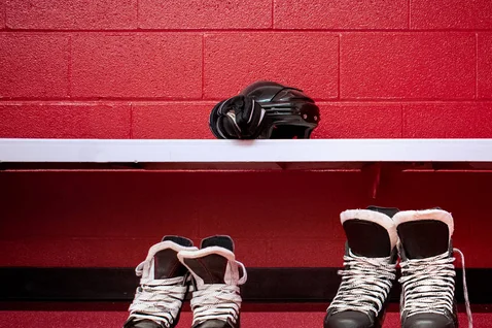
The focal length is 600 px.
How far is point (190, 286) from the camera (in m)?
1.120
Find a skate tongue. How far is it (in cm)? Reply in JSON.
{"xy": [369, 232], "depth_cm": 105.3}
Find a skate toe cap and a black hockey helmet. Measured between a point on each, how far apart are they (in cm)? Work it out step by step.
Skate toe cap: pixel (351, 327), depth ≈ 97.4 cm
Black hockey helmet: pixel (284, 110), depth ≈ 130.1 cm
Gap across the image ≈ 42.3 cm
Depth gap = 130.1 - 97.4 = 32.7 cm
Total distance = sqrt(gap across the image^2 + depth gap^2) = sqrt(42.3^2 + 32.7^2) = 53.5 cm
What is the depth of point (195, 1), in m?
1.602
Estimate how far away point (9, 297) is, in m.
1.607
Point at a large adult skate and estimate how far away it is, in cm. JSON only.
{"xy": [363, 286], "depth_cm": 105.0}
